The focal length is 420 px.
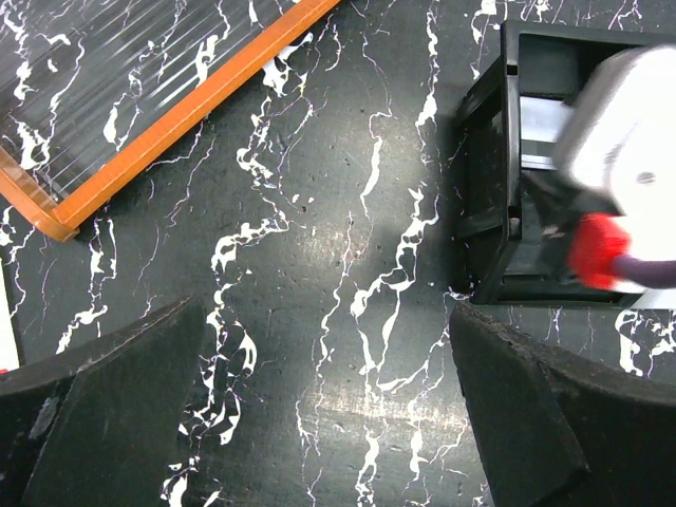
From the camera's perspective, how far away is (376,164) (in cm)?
32.2

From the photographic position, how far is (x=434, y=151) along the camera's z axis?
0.327m

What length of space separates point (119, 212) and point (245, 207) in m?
0.091

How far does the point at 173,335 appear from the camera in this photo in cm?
12.2

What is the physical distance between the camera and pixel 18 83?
302mm

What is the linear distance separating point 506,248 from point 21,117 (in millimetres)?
350

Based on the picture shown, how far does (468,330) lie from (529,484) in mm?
48

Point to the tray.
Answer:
[507,158]

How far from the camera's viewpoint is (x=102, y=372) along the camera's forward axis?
8.4cm

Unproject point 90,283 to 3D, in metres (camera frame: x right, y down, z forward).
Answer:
(-0.172, 0.020, 0.295)

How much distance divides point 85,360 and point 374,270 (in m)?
0.243

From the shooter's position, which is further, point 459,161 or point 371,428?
point 459,161

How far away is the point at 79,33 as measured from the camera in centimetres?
30.9

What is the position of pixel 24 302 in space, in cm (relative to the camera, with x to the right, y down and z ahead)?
(-21.7, 3.3, 29.0)

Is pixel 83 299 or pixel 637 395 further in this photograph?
pixel 83 299

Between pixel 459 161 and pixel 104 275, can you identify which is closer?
pixel 104 275

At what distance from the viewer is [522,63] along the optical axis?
0.951 feet

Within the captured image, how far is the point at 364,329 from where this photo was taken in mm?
309
